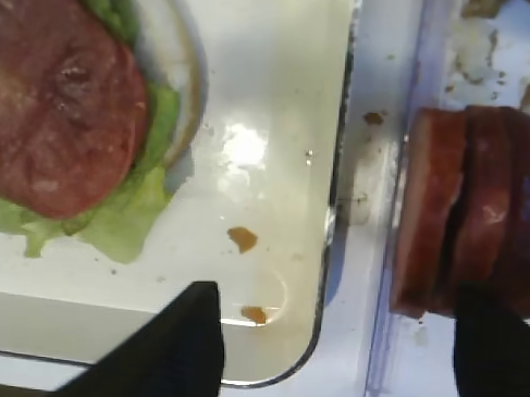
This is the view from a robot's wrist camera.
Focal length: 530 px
I need to know whether the red round slice at (x=66, y=87) is less than 200 millimeters from the hand's fingertips. (Y/N)
Y
